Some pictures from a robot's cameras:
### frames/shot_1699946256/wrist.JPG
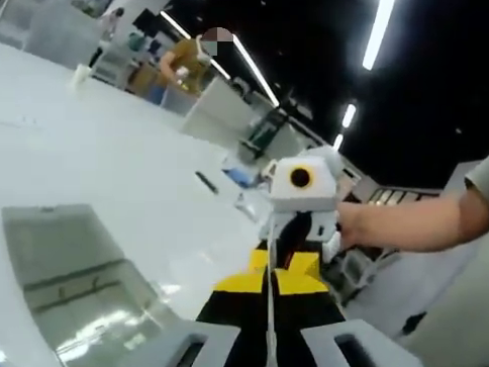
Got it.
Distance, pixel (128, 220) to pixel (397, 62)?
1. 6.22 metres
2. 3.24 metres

2

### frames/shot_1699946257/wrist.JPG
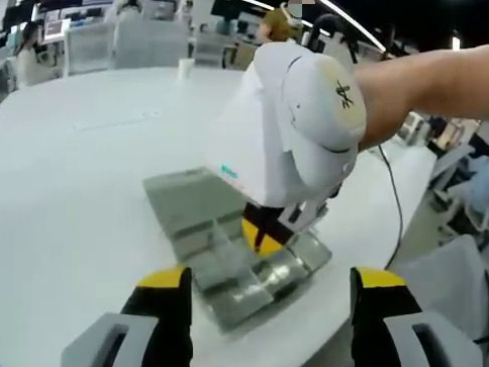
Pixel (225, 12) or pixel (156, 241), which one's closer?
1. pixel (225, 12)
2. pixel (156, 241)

2

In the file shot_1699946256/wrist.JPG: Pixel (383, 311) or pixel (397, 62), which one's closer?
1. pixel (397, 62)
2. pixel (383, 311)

2

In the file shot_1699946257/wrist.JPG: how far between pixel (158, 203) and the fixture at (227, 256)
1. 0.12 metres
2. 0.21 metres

1

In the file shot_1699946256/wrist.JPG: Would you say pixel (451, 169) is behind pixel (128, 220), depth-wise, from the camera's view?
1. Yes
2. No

1

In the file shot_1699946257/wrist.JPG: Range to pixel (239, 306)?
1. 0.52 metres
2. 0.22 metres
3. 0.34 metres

2

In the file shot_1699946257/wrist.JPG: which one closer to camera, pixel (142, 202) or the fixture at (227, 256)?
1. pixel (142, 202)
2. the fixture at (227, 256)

2

